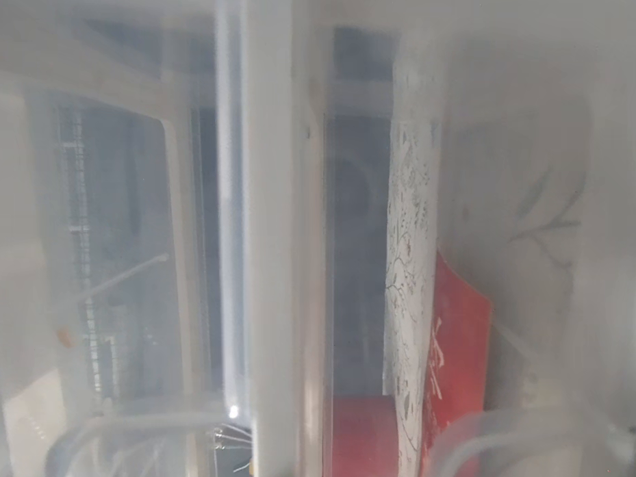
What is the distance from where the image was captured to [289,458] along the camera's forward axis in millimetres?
76

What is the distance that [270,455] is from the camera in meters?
0.076

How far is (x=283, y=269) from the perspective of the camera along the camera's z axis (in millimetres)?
74

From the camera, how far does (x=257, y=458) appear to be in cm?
7.6

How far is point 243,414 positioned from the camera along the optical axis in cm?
7.9

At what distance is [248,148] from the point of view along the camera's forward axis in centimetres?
7.2

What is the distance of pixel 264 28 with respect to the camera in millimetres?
71
